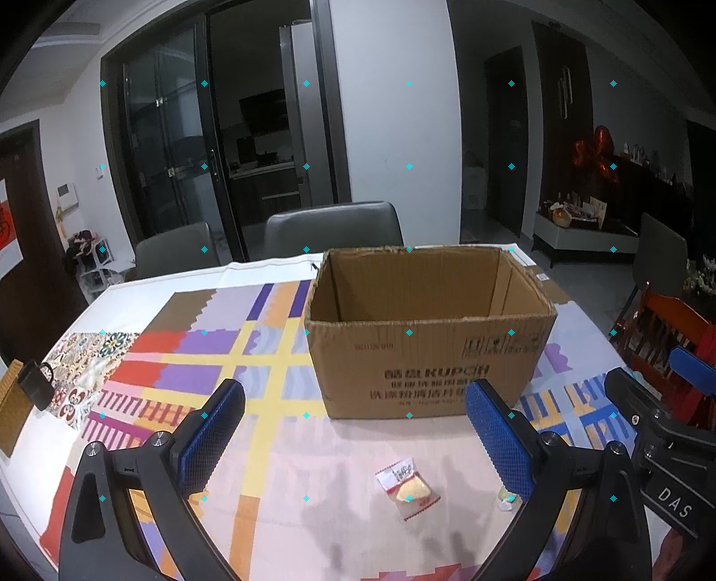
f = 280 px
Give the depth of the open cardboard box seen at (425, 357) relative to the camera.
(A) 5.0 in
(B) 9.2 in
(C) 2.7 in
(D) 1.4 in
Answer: (B)
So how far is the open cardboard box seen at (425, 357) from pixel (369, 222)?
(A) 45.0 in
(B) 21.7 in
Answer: (B)
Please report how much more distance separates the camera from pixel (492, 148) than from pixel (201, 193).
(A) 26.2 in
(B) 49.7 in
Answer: (B)
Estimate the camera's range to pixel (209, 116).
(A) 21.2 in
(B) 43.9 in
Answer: (B)
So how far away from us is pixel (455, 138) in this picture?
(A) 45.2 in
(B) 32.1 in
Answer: (A)
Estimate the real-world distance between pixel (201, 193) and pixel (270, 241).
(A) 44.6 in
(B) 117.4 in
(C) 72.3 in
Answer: (A)
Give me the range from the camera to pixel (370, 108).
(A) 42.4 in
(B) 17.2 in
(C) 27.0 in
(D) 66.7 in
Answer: (A)
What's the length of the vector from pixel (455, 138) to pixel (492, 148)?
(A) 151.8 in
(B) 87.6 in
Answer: (B)
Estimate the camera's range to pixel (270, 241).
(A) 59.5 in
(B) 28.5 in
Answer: (B)
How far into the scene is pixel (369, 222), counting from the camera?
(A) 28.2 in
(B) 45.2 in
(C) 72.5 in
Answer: (A)
